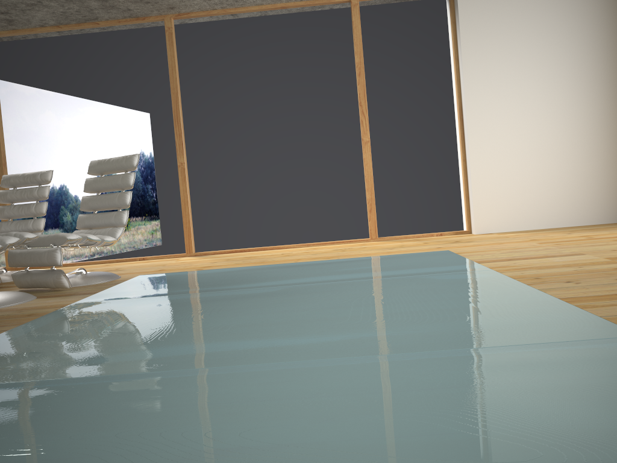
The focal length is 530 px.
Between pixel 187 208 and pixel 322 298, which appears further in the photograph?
pixel 187 208

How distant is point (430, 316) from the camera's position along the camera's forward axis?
6.69 ft

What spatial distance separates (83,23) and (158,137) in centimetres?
137

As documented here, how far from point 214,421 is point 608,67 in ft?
17.4

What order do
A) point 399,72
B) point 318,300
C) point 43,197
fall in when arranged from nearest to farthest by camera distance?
point 318,300 → point 43,197 → point 399,72

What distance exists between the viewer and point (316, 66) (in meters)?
5.36

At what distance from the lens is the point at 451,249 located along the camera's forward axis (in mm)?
4165

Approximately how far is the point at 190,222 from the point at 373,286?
3.06 metres

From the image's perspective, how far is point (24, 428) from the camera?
1.28 meters

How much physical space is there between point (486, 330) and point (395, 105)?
3.87 meters

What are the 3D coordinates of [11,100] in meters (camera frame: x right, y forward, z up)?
(-3.04, 5.48, 1.18)

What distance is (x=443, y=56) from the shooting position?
531 centimetres

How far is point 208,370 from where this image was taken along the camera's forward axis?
5.27 ft

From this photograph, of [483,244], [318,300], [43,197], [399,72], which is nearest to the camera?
[318,300]

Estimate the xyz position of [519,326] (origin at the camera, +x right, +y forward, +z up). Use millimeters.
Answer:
(711, 1799, -374)

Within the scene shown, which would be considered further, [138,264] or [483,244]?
[138,264]

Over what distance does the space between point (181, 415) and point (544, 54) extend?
5055 millimetres

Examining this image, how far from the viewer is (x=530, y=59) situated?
202 inches

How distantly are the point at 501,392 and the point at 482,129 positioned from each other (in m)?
4.30

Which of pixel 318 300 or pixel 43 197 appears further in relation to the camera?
pixel 43 197

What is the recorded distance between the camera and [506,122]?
5165mm

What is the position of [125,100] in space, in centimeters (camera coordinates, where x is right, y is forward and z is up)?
(-187, 544, 117)

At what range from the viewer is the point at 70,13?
16.8 feet
